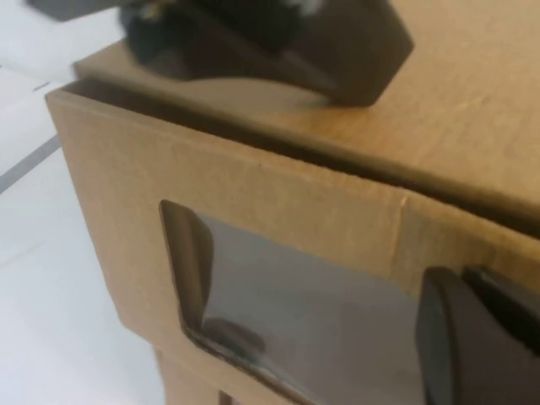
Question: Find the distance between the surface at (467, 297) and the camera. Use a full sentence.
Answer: The surface at (467, 297) sits 10 centimeters from the camera.

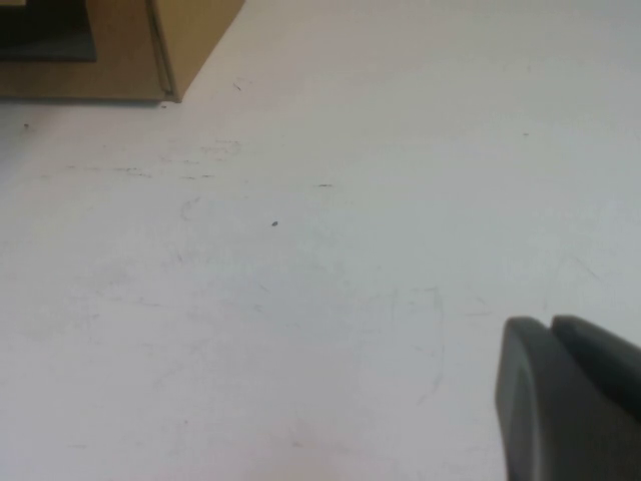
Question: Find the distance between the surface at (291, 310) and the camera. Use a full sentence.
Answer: The surface at (291, 310) sits 34 centimeters from the camera.

